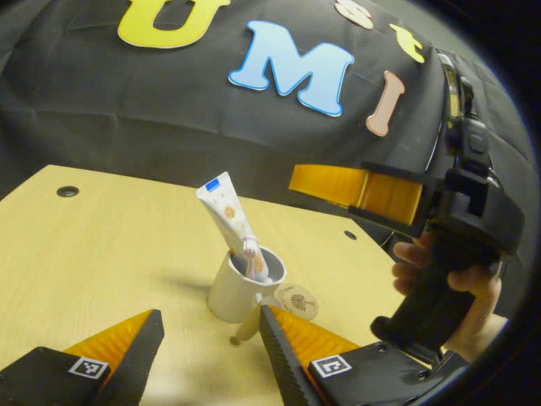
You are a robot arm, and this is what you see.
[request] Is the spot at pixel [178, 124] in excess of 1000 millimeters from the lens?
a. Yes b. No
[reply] b. No
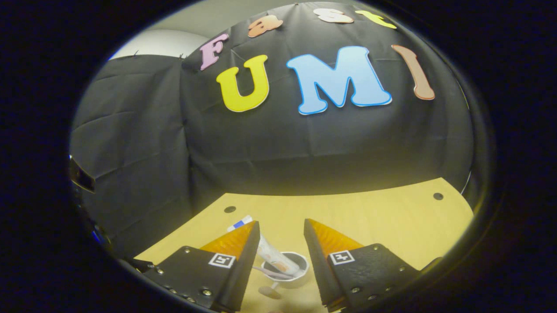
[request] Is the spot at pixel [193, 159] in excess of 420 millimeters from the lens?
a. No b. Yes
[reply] b. Yes
